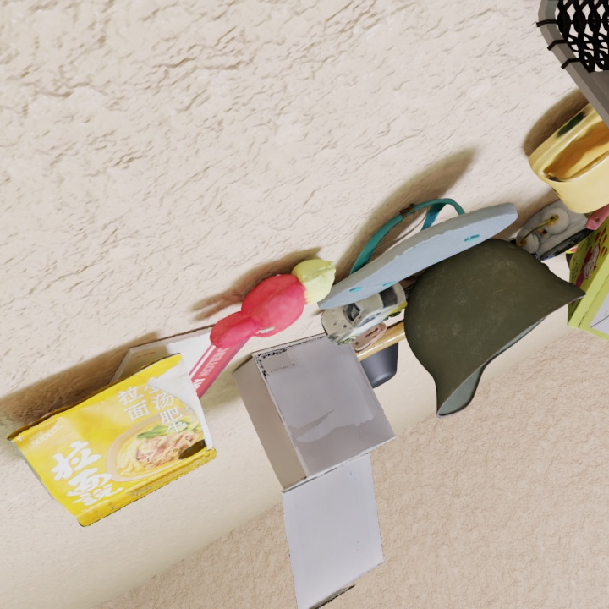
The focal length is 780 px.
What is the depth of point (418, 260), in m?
0.747
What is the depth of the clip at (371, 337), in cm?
110.5
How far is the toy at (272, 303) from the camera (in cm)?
72.3
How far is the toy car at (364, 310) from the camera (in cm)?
90.1
